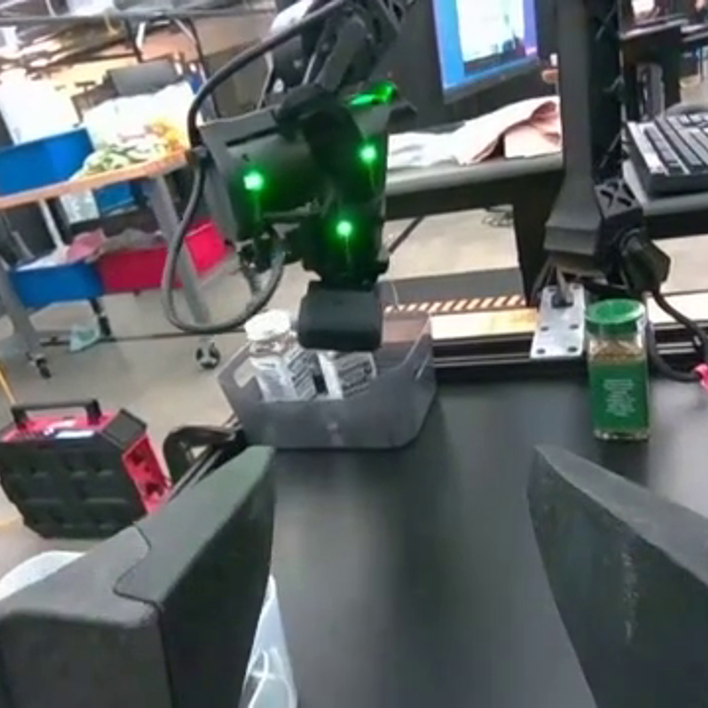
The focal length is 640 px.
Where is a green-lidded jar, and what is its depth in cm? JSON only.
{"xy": [612, 315], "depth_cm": 48.4}
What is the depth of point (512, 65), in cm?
106.5
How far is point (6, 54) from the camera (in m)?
4.877
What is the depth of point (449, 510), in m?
0.489
